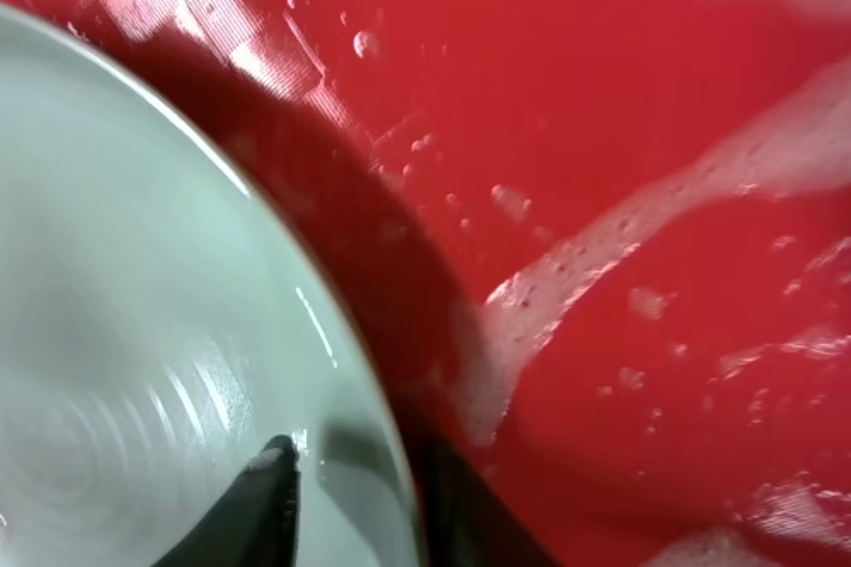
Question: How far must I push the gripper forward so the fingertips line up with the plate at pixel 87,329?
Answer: The gripper's remaining advance to be level with the plate at pixel 87,329 is 2.4 centimetres.

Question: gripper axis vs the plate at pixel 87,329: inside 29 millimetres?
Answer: nope

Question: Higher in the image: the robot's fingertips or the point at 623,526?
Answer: The robot's fingertips are higher in the image.

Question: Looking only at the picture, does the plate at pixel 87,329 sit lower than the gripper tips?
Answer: Nope.

